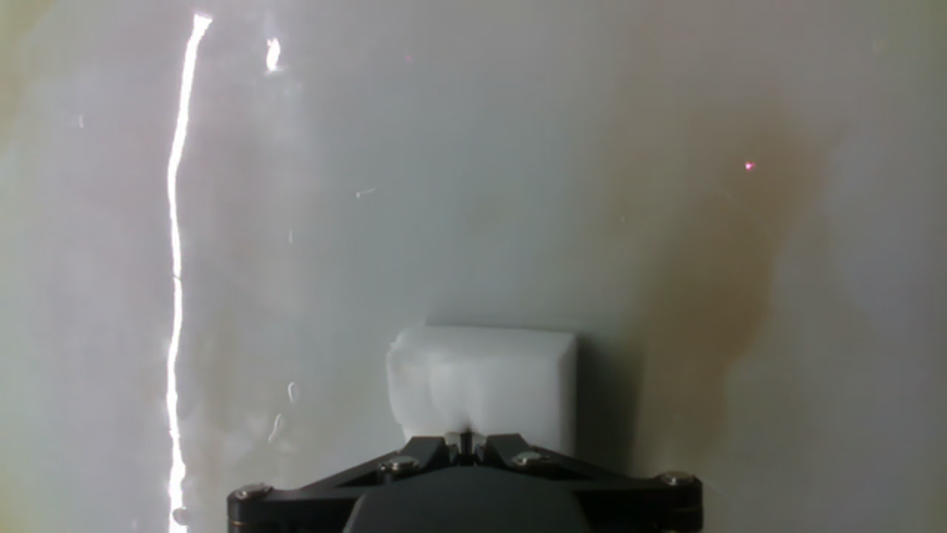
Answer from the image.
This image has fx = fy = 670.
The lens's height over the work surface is 25 centimeters.
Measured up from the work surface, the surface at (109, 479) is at 0 centimeters.
